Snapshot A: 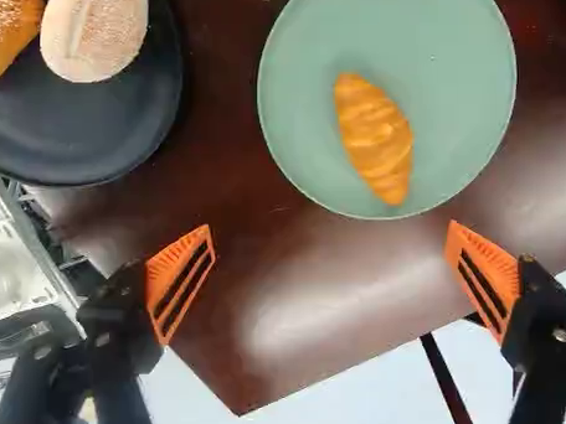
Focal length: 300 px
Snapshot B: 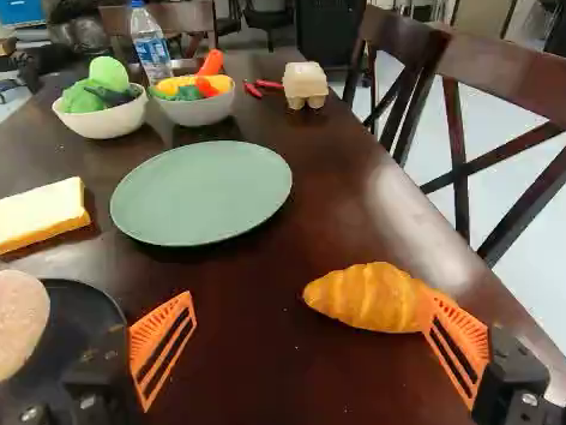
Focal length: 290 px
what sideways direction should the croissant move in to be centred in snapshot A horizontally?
left
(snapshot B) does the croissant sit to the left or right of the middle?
right
